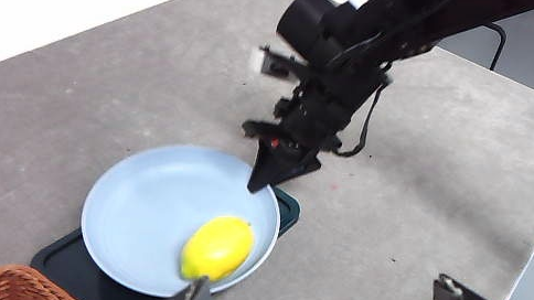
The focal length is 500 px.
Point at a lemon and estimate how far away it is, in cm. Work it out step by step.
Pixel: (213, 252)
Endpoints: (188, 278), (244, 222)
Size in the image = √((244 - 188)² + (278 - 222)²) = 79 px
True size ≈ 8.2 cm
Distance = focal length × true size / size in the image = 500 × 8.2 / 79 = 51.9 cm
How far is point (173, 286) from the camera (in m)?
0.523
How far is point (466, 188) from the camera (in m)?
0.703
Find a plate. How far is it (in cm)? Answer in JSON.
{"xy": [150, 202], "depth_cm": 59.6}
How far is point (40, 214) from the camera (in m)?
0.572
